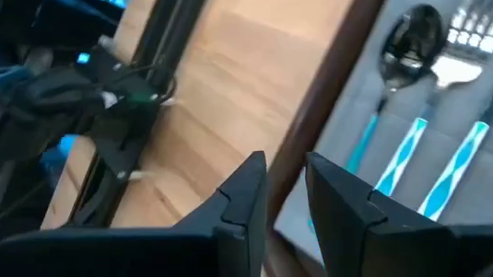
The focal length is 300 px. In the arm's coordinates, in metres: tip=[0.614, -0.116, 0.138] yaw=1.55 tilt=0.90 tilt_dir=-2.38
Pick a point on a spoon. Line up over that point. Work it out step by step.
Spoon: pixel (415, 40)
Where the gripper would land: (397, 172)
Error right in the image ≈ 0.021 m
Error up in the image ≈ 0.082 m
Image right, in the arm's axes = (cos(yaw), sin(yaw)) = (cos(1.55), sin(1.55)) = (0.021, 1.000)
Image up, in the arm's axes = (-sin(yaw), cos(yaw)) = (-1.000, 0.021)
Move = error right · image right + error up · image up = 0.021 · (0.021, 1.000) + 0.082 · (-1.000, 0.021) = (-0.082, 0.023) m
Target = tip + move = (0.614, -0.116) + (-0.082, 0.023) = (0.532, -0.093) m
Length of the move = √((-0.082)² + 0.023²) = 0.085 m
Already lined up (within 0.02 m)? 0.085 ≥ 0.02, so no
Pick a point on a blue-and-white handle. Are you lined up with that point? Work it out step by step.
Blue-and-white handle: pixel (435, 202)
Where the gripper would land: (397, 172)
Error right in the image ≈ 0.019 m
Error up in the image ≈ -0.019 m
Image right, in the arm's axes = (cos(yaw), sin(yaw)) = (cos(1.55), sin(1.55)) = (0.021, 1.000)
Image up, in the arm's axes = (-sin(yaw), cos(yaw)) = (-1.000, 0.021)
Move = error right · image right + error up · image up = 0.019 · (0.021, 1.000) + (-0.019) · (-1.000, 0.021) = (0.019, 0.019) m
Target = tip + move = (0.614, -0.116) + (0.019, 0.019) = (0.633, -0.097) m
Length of the move = √(0.019² + 0.019²) = 0.027 m
Lined up (within 0.02 m)? 0.027 ≥ 0.02, so no
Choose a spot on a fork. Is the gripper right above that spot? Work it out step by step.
Fork: pixel (478, 20)
Where the gripper would land: (397, 172)
Error right in the image ≈ 0.055 m
Error up in the image ≈ 0.089 m
Image right, in the arm's axes = (cos(yaw), sin(yaw)) = (cos(1.55), sin(1.55)) = (0.021, 1.000)
Image up, in the arm's axes = (-sin(yaw), cos(yaw)) = (-1.000, 0.021)
Move = error right · image right + error up · image up = 0.055 · (0.021, 1.000) + 0.089 · (-1.000, 0.021) = (-0.088, 0.057) m
Target = tip + move = (0.614, -0.116) + (-0.088, 0.057) = (0.526, -0.059) m
Length of the move = √((-0.088)² + 0.057²) = 0.105 m
Lined up (within 0.02 m)? 0.105 ≥ 0.02, so no
